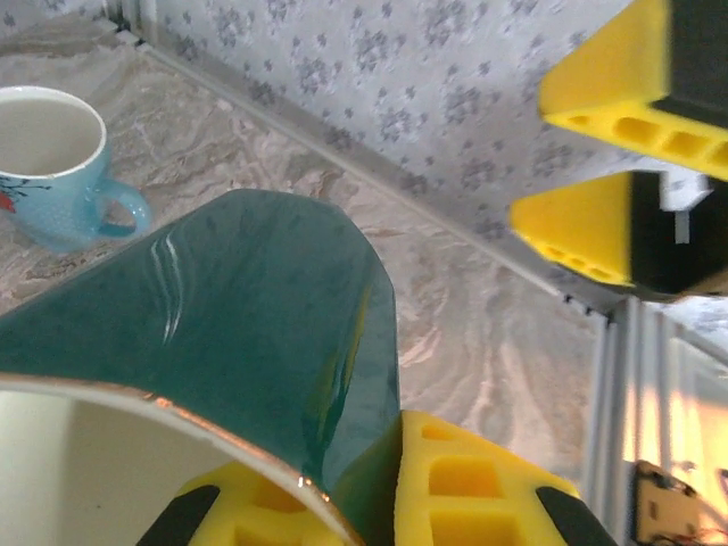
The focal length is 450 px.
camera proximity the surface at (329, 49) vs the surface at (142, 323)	the surface at (142, 323)
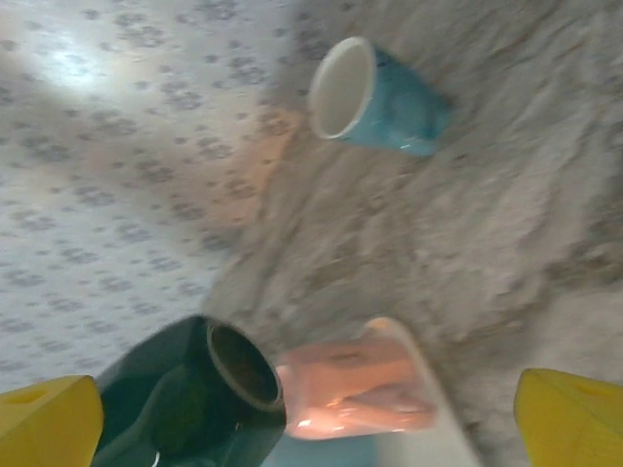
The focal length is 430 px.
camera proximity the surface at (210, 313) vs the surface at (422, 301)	the surface at (422, 301)
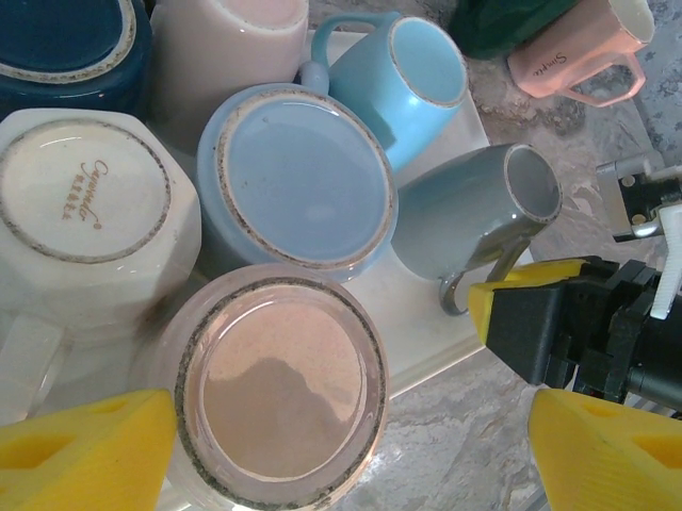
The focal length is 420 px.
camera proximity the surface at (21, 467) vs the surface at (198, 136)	the surface at (21, 467)
